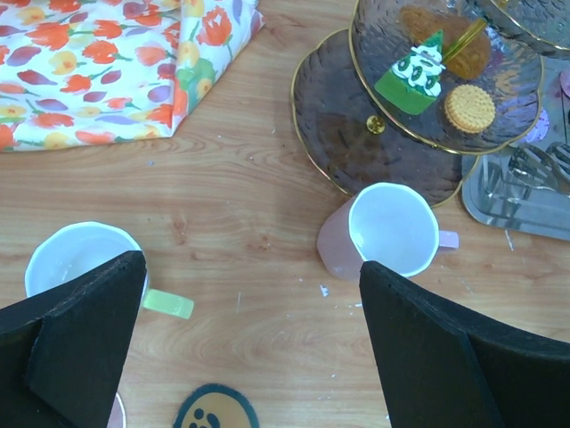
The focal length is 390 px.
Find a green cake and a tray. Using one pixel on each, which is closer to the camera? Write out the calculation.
Green cake: pixel (408, 85), depth ≈ 32.6 cm
Tray: pixel (512, 207), depth ≈ 48.3 cm
Comparison: 32.6 < 48.3
Closer: green cake
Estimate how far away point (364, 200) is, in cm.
34.1
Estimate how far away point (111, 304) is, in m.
0.116
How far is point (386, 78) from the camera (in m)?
0.333
